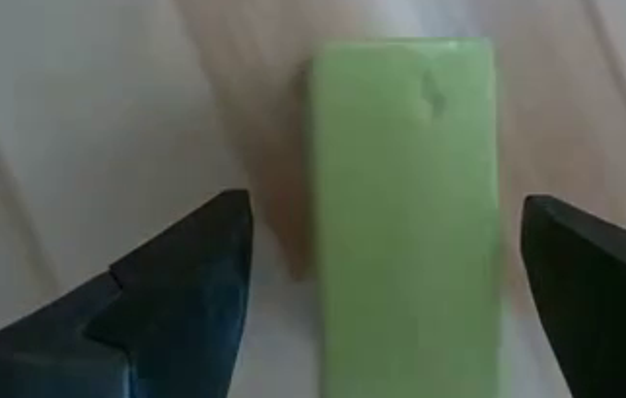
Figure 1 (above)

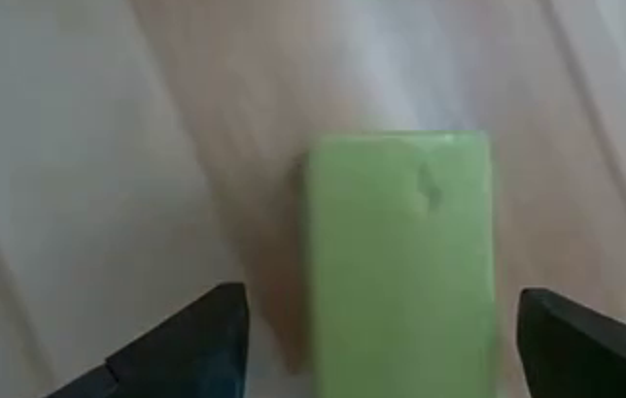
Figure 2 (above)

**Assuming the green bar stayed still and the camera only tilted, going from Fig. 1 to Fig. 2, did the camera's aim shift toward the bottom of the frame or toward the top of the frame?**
toward the top of the frame

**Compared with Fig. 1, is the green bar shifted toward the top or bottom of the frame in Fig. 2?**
bottom

